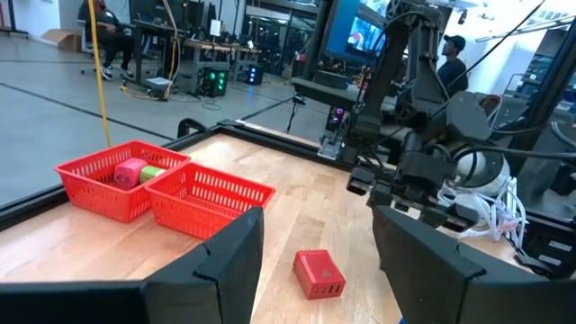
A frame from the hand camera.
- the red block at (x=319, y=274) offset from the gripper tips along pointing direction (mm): 181
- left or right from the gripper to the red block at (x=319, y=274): right
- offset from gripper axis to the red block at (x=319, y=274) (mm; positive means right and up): 23, -182
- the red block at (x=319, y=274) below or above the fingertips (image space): below
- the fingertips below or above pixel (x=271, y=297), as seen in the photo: above
